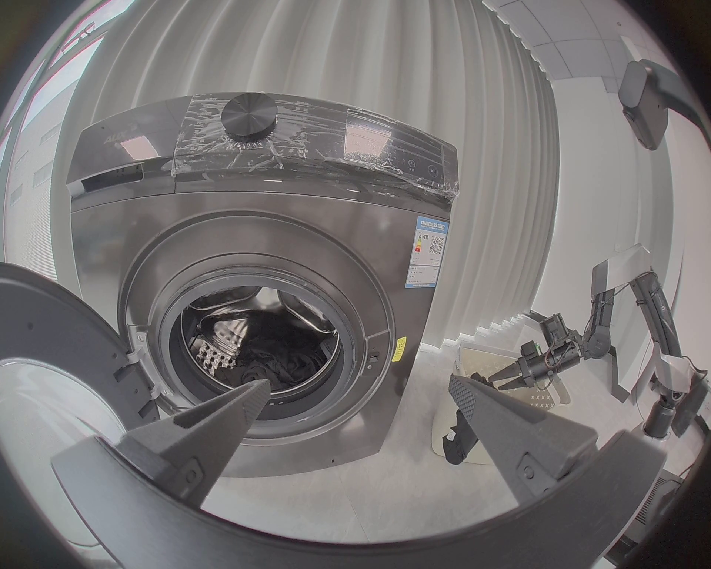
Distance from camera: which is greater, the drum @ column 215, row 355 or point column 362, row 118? Farther: the drum @ column 215, row 355
